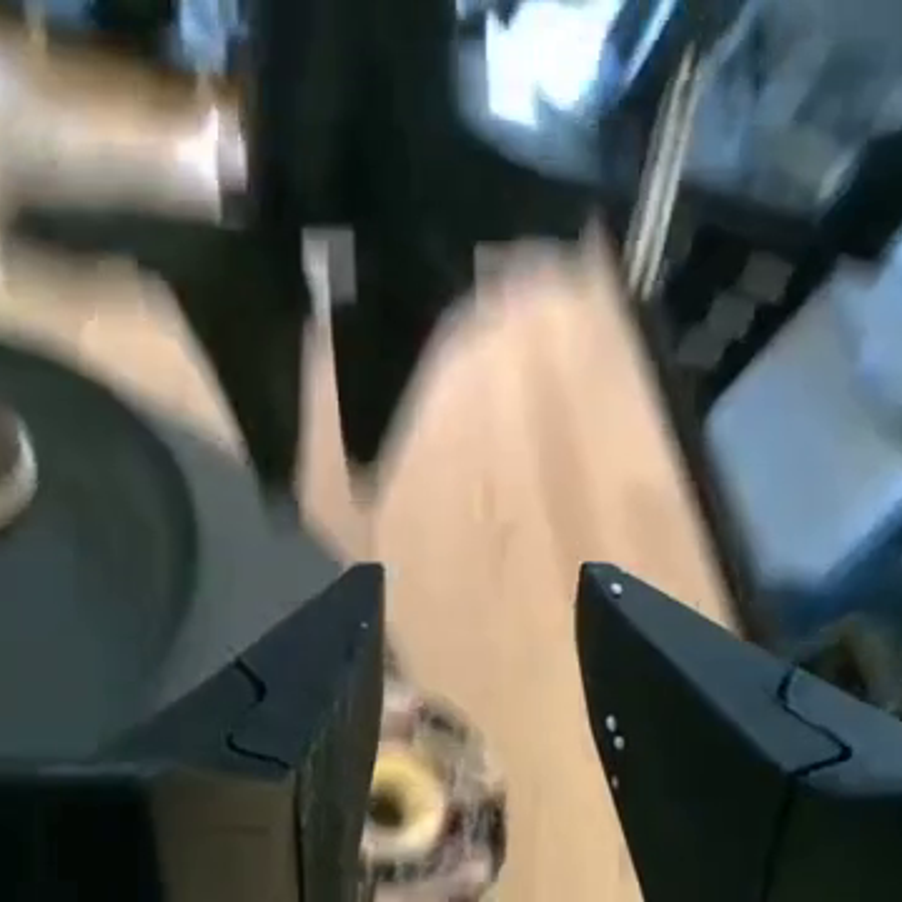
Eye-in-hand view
in my own camera frame should I move up or down so I'm pointing straight at the yellow donut seen at column 404, row 790
Answer in JSON.
Answer:
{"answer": "down"}
Compute the distance along the gripper's forward axis from the finger tips to the yellow donut seen at column 404, row 790. [inches] Answer in JSON.
Answer:
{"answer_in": 6}
